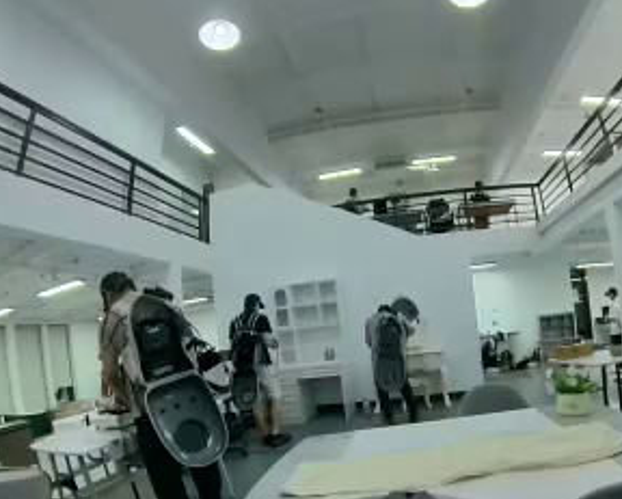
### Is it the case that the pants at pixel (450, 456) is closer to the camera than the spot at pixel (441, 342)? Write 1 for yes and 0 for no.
1

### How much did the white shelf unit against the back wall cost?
I can't tell its price from the photo.

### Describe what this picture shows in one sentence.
Several people wearing backpack-like gear stand at furniture in a large white room with an upper level behind black railings.

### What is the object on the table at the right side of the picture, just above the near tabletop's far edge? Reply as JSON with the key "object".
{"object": "potted plant"}

